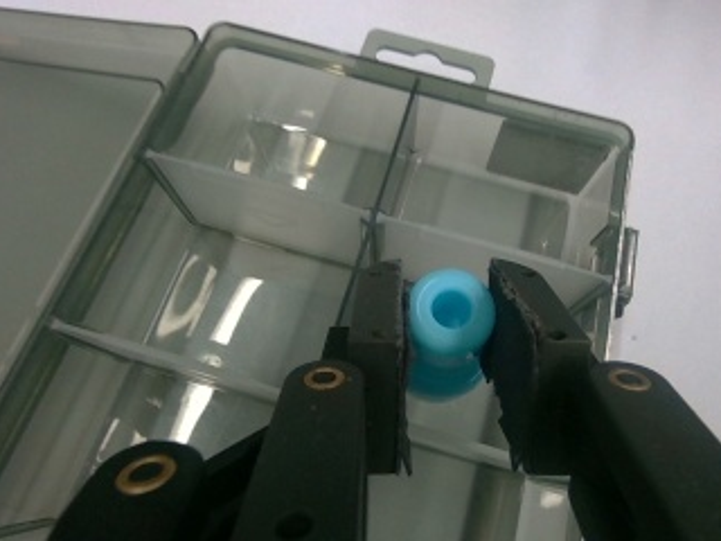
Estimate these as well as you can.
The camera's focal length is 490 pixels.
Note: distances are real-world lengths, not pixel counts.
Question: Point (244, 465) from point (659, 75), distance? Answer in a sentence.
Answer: Measured in 3D, the distance from point (244, 465) to point (659, 75) is 21.8 cm.

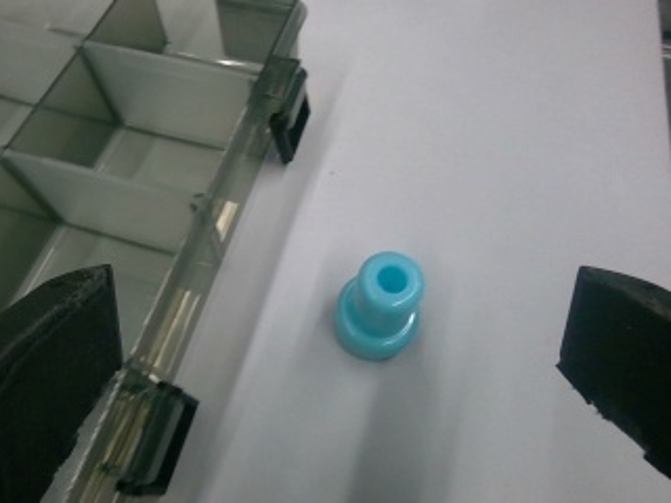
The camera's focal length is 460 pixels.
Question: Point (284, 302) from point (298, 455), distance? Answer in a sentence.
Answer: Measured in 3D, the distance from point (284, 302) to point (298, 455) is 4.9 cm.

